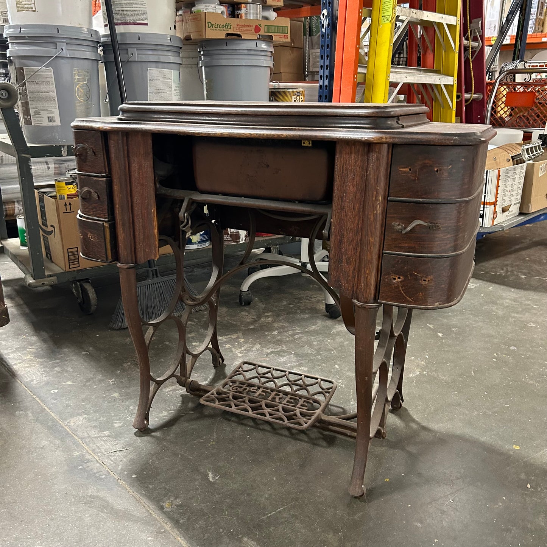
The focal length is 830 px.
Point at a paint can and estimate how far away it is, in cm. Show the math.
Position in the image: (287, 95)
Edges: (270, 95), (305, 95)
Apparent size = 305 - 270 = 35 px
Physical size ≈ 14.1 cm
Distance from the camera = focal length × physical size / apparent size = 830 × 14.1 / 35 = 334.4 cm
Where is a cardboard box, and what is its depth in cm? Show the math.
Position in the image: (230, 27)
Edges: (176, 25), (289, 29)
Apparent size = √((289 - 176)² + (29 - 25)²) = 113 px
Physical size ≈ 41.0 cm
Distance from the camera = focal length × physical size / apparent size = 830 × 41.0 / 113 = 301.2 cm
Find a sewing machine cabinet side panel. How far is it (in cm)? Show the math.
Position in the image: (359, 217)
Edges: (355, 298), (362, 142)
Apparent size = √((362 - 355)² + (298 - 142)²) = 156 px
Physical size ≈ 35.6 cm
Distance from the camera = focal length × physical size / apparent size = 830 × 35.6 / 156 = 189.4 cm
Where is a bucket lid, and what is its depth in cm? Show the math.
Position in the image: (51, 31)
Edges: (3, 30), (100, 35)
Apparent size = √((100 - 3)² + (35 - 30)²) = 97 px
Physical size ≈ 30.8 cm
Distance from the camera = focal length × physical size / apparent size = 830 × 30.8 / 97 = 263.5 cm
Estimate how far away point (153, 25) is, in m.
2.772
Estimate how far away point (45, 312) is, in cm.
302.4
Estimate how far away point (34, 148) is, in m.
2.751
